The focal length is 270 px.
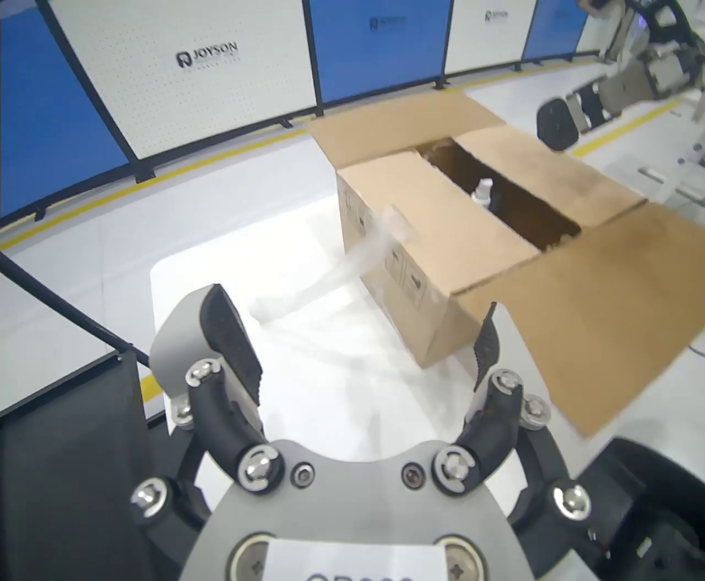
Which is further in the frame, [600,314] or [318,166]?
[318,166]

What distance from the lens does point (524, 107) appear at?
2467mm

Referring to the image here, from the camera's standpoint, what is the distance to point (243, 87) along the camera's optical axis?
1.888m

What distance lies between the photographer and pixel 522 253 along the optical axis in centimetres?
24.1

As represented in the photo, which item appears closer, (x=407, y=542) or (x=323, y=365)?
(x=407, y=542)

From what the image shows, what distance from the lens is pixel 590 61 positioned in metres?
3.786

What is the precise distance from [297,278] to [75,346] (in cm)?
133.4

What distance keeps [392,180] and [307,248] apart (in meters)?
0.222

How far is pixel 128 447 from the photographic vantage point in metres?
0.487

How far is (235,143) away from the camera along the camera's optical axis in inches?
84.70

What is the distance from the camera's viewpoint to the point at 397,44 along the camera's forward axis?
7.462 feet

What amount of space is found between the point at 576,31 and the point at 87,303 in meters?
6.296

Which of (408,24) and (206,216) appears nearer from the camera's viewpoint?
(206,216)

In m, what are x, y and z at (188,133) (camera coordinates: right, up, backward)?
(-1.280, 1.184, -1.892)

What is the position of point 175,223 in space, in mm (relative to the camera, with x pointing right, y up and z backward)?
(-1117, 411, -1554)

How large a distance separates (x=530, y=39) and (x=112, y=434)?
5053 millimetres

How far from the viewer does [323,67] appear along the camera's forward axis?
6.851 ft
